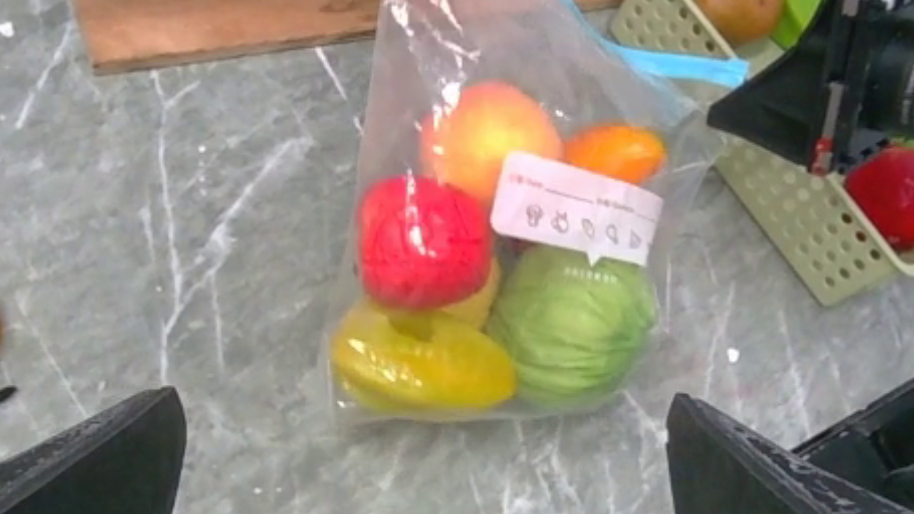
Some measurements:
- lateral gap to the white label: Right by 0.06 meters
